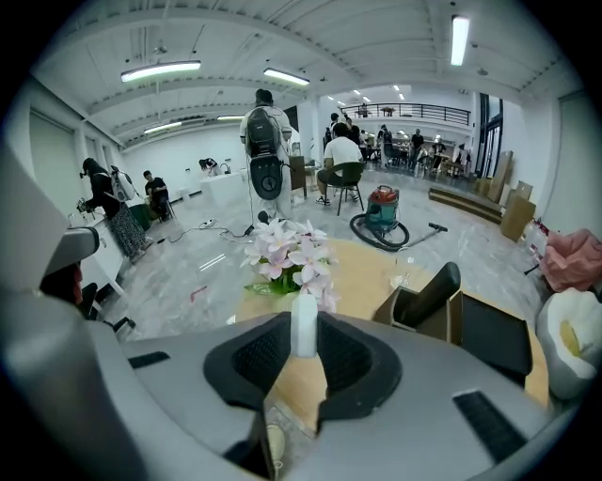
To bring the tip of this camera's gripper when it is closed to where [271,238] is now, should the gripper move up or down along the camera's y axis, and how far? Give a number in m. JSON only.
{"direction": "up", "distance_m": 0.061}

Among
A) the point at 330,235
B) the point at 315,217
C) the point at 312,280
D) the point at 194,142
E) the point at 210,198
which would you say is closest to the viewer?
the point at 312,280

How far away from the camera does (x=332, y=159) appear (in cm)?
176.5

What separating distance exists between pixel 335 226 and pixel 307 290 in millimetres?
1423

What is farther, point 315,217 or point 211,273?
point 315,217

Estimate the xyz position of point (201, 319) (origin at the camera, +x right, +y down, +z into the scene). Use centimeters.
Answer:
(-66.5, 51.1, 75.0)

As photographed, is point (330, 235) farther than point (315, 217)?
No

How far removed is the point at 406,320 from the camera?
0.19 meters

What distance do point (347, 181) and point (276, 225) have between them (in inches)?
66.26

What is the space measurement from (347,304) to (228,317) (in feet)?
2.64

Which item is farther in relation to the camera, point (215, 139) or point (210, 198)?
point (215, 139)

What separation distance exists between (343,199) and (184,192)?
5268mm

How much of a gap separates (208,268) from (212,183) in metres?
2.26

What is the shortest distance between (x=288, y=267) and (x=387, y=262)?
35.4 cm

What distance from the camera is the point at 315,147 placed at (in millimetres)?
4156

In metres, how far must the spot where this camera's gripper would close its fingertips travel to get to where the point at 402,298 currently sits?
0.24

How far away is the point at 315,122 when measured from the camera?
3626mm

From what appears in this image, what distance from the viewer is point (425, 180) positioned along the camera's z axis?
266.3 cm

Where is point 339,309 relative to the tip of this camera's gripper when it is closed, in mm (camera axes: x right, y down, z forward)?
(93, 108, 211)

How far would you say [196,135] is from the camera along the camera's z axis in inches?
146.71

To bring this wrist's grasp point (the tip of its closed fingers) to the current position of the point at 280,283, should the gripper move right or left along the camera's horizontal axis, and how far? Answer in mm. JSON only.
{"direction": "left", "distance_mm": 35}

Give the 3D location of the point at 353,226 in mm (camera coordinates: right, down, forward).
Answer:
(551, -170, 1510)

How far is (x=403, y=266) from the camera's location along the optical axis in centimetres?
40.1

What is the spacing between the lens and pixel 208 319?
75.3cm

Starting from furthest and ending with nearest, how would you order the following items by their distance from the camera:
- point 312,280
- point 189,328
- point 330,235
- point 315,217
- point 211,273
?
point 315,217
point 330,235
point 211,273
point 189,328
point 312,280

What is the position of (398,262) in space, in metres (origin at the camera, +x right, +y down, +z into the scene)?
(0.315, 0.067, 0.418)

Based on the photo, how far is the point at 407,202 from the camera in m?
2.15
